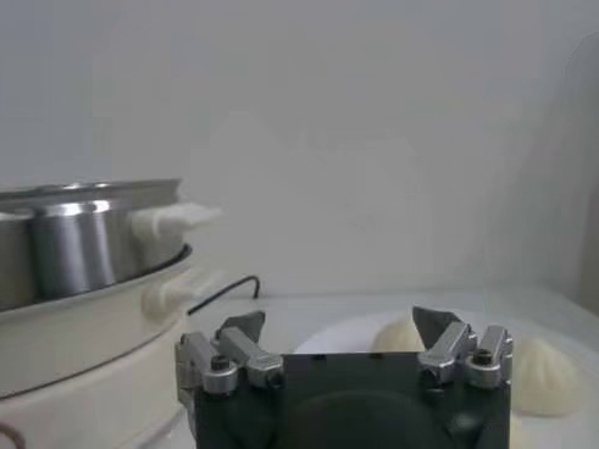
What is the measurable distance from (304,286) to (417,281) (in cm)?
19.4

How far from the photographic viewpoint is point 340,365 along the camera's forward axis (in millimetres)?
156

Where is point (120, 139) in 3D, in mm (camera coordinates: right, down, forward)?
(-291, -138, 678)

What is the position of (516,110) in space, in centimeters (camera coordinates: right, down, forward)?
(35.0, -18.4, 62.2)

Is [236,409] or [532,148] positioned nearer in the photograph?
[236,409]

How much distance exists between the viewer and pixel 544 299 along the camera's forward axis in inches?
24.23

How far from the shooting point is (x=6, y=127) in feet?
2.267

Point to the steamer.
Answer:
(54, 245)

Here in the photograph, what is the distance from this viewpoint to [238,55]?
0.643 metres

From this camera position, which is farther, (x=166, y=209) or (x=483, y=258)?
(x=483, y=258)

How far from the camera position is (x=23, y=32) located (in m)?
0.662

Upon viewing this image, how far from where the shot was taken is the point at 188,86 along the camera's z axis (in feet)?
2.153

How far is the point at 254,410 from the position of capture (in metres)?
0.136

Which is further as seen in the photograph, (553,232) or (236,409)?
(553,232)

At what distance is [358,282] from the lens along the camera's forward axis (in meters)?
0.677

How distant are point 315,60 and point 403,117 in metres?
0.166

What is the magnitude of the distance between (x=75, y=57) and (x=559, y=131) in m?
0.785

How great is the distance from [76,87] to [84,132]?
0.232 ft
